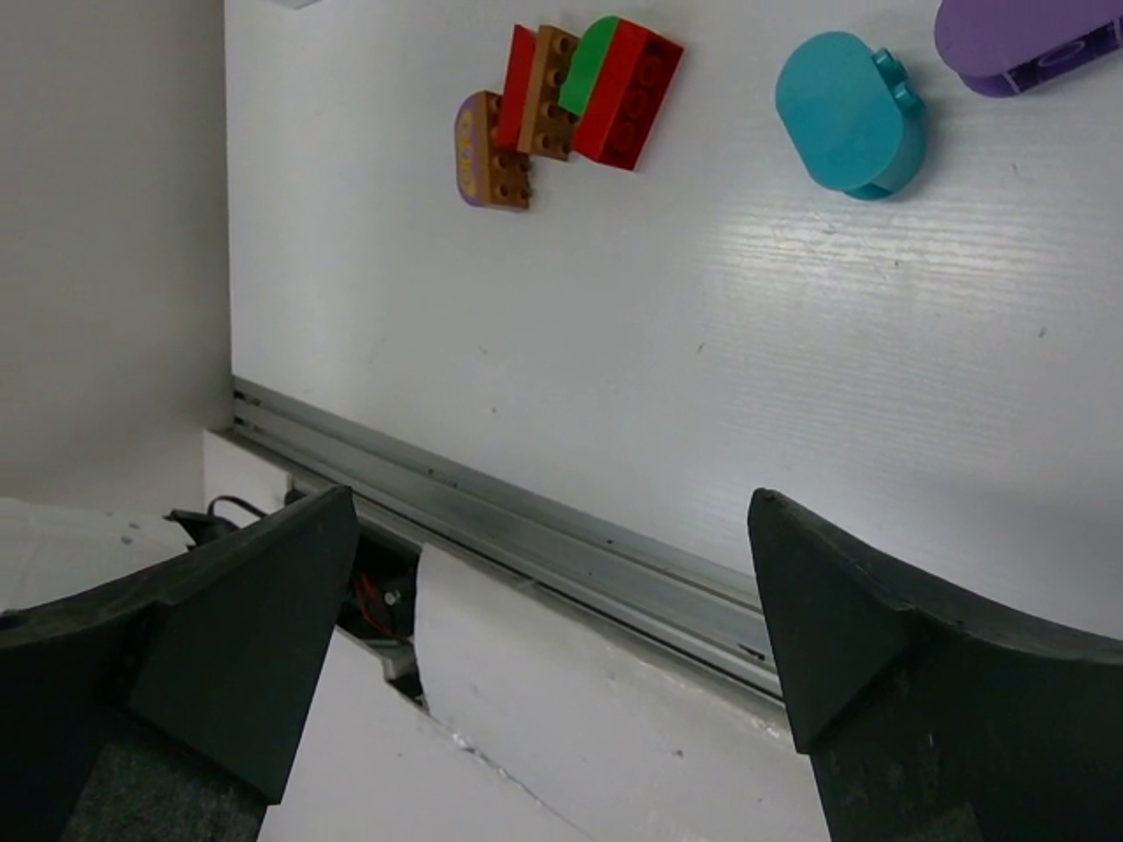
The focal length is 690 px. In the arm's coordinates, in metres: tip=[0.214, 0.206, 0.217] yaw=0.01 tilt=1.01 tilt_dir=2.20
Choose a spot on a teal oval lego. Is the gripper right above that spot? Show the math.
Teal oval lego: pixel (851, 114)
Spot straight below the gripper: (883, 423)
Error right in the image ≈ -0.005 m
Error up in the image ≈ 0.121 m
Image right, in the arm's axes = (cos(yaw), sin(yaw)) = (cos(0.01), sin(0.01)) = (1.000, 0.010)
Image up, in the arm's axes = (-sin(yaw), cos(yaw)) = (-0.010, 1.000)
Move = error right · image right + error up · image up = -0.005 · (1.000, 0.010) + 0.121 · (-0.010, 1.000) = (-0.006, 0.121) m
New position = tip + move = (0.214, 0.206) + (-0.006, 0.121) = (0.208, 0.327) m
Distance to move = √((-0.006)² + 0.121²) = 0.121 m
Lined up (within 0.02 m)? 0.121 ≥ 0.02, so no
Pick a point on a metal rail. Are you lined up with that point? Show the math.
Metal rail: pixel (527, 527)
Spot straight below the gripper: (883, 423)
Error right in the image ≈ -0.224 m
Error up in the image ≈ -0.088 m
Image right, in the arm's axes = (cos(yaw), sin(yaw)) = (cos(0.01), sin(0.01)) = (1.000, 0.010)
Image up, in the arm's axes = (-sin(yaw), cos(yaw)) = (-0.010, 1.000)
Move = error right · image right + error up · image up = -0.224 · (1.000, 0.010) + (-0.088) · (-0.010, 1.000) = (-0.223, -0.090) m
New position = tip + move = (0.214, 0.206) + (-0.223, -0.090) = (-0.009, 0.116) m
Distance to move = √((-0.223)² + (-0.090)²) = 0.240 m
Lined up (within 0.02 m)? 0.240 ≥ 0.02, so no
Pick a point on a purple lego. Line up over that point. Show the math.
Purple lego: pixel (1027, 35)
Spot straight below the gripper: (883, 423)
Error right in the image ≈ 0.051 m
Error up in the image ≈ 0.134 m
Image right, in the arm's axes = (cos(yaw), sin(yaw)) = (cos(0.01), sin(0.01)) = (1.000, 0.010)
Image up, in the arm's axes = (-sin(yaw), cos(yaw)) = (-0.010, 1.000)
Move = error right · image right + error up · image up = 0.051 · (1.000, 0.010) + 0.134 · (-0.010, 1.000) = (0.050, 0.135) m
New position = tip + move = (0.214, 0.206) + (0.050, 0.135) = (0.264, 0.341) m
Distance to move = √(0.050² + 0.135²) = 0.144 m
Lined up already (within 0.02 m)? 0.144 ≥ 0.02, so no
